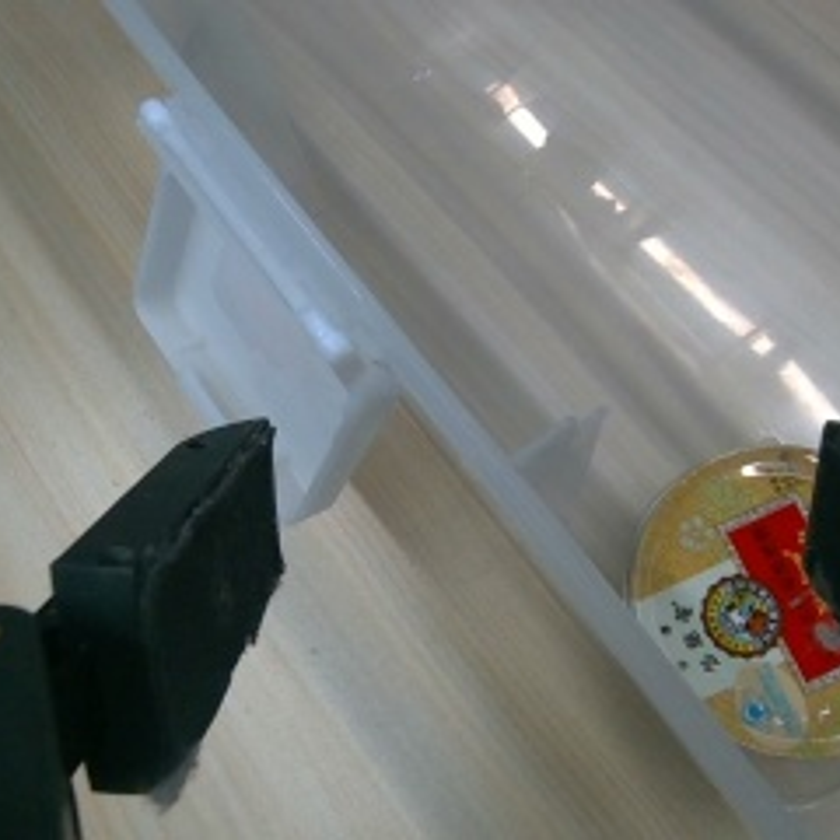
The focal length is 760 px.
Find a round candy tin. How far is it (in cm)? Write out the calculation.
Position in the image: (736, 617)
Edges: (703, 468), (800, 756)
Apparent size = √((800 − 703)² + (756 − 468)²) = 304 px
Actual size ≈ 6.5 cm
Depth = focal length × actual size / apparent size = 760 × 6.5 / 304 = 16.2 cm
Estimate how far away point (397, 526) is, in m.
0.210
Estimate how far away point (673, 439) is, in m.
0.212
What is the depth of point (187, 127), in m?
0.136
